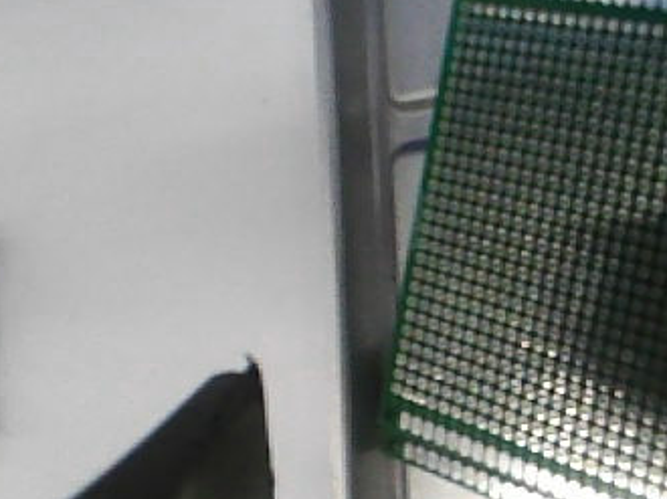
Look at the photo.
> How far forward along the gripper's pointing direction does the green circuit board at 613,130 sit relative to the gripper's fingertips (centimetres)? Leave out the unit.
4.8
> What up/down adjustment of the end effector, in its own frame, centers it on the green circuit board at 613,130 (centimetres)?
up 2.2
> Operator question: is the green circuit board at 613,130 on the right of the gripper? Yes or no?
yes
